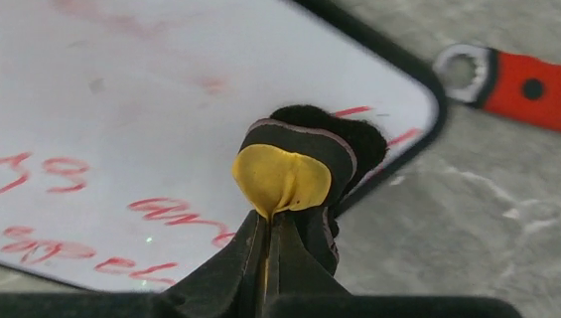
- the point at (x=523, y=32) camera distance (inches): 10
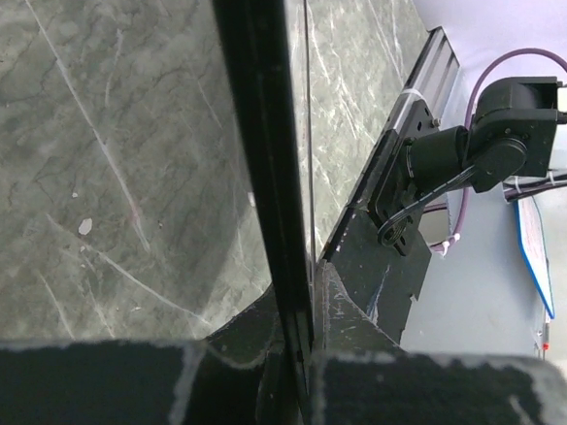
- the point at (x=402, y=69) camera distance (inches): 19
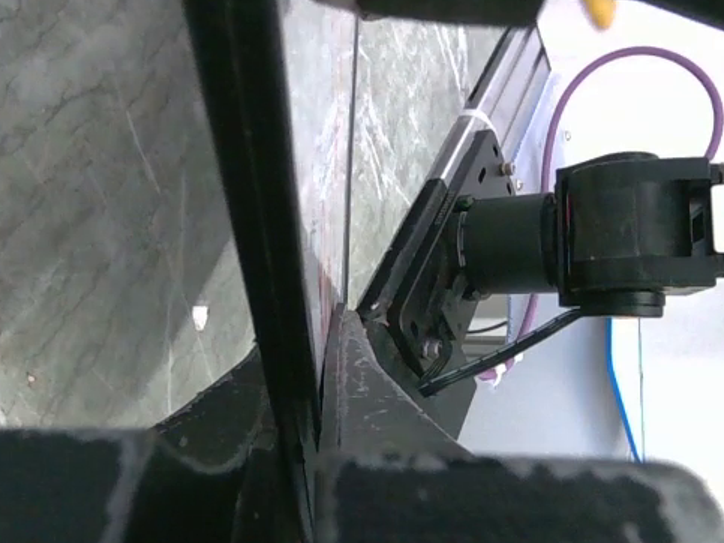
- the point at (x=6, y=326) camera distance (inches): 7
